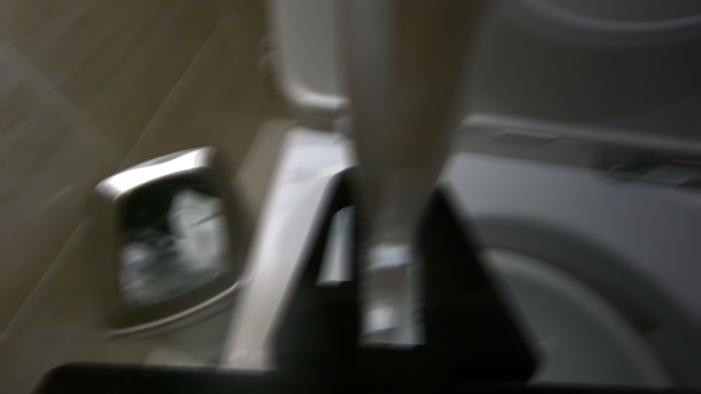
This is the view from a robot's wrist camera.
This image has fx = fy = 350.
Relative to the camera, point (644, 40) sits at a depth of 0.197 m.
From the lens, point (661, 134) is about 0.240 m away.
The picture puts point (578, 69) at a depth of 0.218 m.
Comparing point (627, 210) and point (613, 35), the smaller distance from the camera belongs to point (613, 35).
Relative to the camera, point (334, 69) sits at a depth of 0.259 m.
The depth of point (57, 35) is 0.379 m.
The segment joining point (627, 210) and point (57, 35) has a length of 0.572 m.
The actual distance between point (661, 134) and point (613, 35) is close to 0.091 m.
